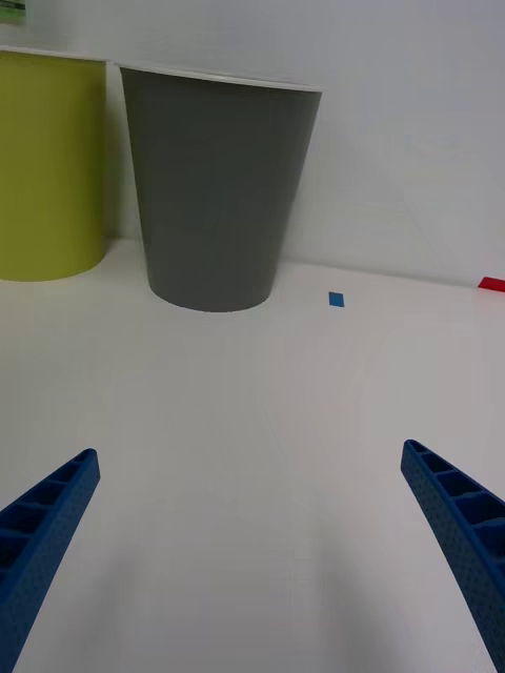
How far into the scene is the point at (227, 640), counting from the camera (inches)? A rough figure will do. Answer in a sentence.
The point at (227, 640) is at a depth of 8 in.
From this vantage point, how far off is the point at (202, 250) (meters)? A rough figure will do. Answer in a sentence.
The range from the camera to the point at (202, 250) is 0.43 m.
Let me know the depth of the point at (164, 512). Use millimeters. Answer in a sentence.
The point at (164, 512) lies at roughly 262 mm from the camera.
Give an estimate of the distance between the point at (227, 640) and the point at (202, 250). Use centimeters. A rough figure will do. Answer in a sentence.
The segment joining the point at (227, 640) and the point at (202, 250) has a length of 34 cm.
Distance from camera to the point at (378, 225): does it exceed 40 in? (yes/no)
no
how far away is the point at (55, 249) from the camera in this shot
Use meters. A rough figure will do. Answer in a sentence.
The distance from the camera to the point at (55, 249) is 0.49 m.
